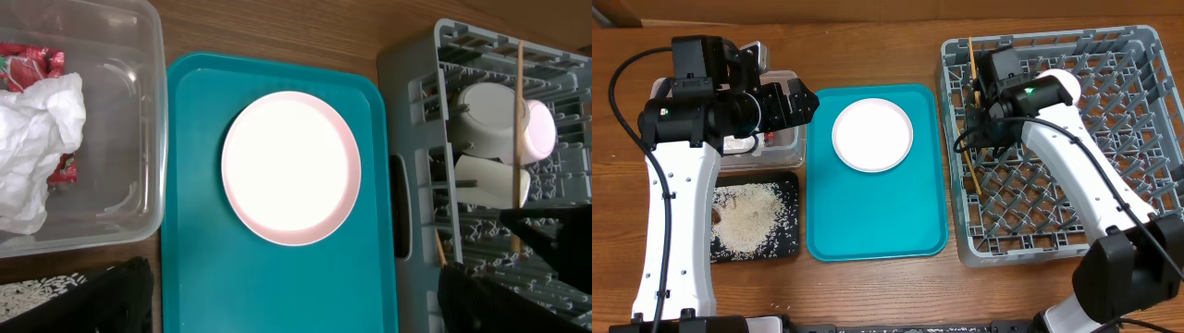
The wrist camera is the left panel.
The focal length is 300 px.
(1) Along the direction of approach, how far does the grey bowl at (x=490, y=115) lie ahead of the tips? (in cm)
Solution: About 33.6 centimetres
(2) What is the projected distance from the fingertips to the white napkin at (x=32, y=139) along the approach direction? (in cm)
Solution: About 14.1 centimetres
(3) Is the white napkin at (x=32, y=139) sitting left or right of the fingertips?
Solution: Left
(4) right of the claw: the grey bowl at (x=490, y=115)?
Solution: Yes
